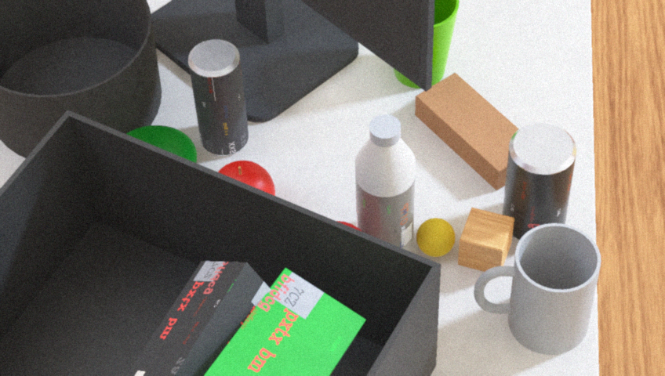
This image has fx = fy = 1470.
Input: For this image, determine the depth of the spot at pixel (147, 122). Use metres. Roughly is fine.
Output: About 1.6m.
Input: Would you say the spot at pixel (401, 356) lies more than 0.6m from where the camera is? Return a boolean.
Output: True
Input: The box at pixel (468, 126) — depth (metres)? Roughly is fine.
Output: About 1.6m.
Input: How far does the camera sit from the can at pixel (219, 96) (metres)? Roughly is fine.
Output: About 1.5m.
